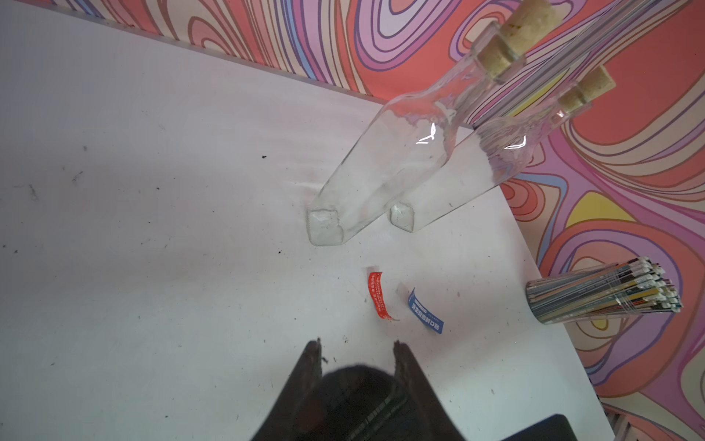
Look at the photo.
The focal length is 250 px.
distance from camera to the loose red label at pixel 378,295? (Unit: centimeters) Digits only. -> 33.6
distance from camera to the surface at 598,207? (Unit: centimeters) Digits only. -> 55.8
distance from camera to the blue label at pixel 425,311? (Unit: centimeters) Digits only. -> 36.4
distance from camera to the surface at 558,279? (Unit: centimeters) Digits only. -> 48.5
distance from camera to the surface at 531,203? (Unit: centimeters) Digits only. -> 67.4
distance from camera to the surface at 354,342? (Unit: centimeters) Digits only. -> 29.6
